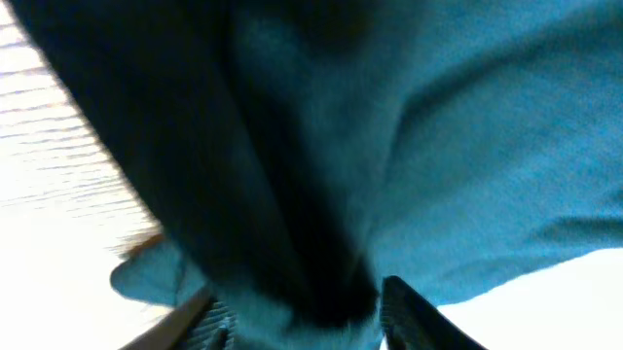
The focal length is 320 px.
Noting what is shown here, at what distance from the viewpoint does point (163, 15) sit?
0.252ft

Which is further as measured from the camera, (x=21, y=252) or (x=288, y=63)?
(x=21, y=252)

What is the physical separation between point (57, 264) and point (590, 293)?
299 mm

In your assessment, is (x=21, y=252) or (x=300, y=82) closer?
(x=300, y=82)

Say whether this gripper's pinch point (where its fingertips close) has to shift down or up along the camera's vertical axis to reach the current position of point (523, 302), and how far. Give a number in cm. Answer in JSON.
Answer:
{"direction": "down", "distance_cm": 4.5}

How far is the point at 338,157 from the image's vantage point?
0.348 feet

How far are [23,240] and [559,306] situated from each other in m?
0.301

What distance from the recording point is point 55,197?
128 millimetres

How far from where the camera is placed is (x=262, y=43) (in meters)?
0.084

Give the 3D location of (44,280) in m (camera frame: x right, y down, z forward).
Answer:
(-0.146, 0.057, 0.170)

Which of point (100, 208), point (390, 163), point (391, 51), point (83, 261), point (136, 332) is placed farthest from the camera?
point (136, 332)

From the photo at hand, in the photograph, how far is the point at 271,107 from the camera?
0.098 meters

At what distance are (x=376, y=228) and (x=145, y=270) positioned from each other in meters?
0.110

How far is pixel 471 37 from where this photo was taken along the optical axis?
8.2 cm

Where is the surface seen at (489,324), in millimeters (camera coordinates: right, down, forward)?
(119, 101, 212)

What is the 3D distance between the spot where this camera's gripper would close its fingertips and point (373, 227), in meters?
0.042

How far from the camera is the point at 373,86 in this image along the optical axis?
9.1 cm

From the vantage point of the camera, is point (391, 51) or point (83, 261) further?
point (83, 261)

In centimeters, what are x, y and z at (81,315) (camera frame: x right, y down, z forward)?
(-14.7, 8.9, 19.9)

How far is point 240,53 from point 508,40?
72mm

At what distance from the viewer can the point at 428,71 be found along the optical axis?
88 millimetres

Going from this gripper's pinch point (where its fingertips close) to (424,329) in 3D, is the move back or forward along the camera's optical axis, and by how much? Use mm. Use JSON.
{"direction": "back", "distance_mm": 33}

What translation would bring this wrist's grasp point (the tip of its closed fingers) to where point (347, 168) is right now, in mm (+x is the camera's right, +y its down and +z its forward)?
(13, -36, 13)

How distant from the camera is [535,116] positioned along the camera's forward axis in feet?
0.314

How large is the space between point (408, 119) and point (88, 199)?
0.129 m

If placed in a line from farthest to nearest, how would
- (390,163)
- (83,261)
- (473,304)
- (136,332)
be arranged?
1. (136,332)
2. (473,304)
3. (83,261)
4. (390,163)
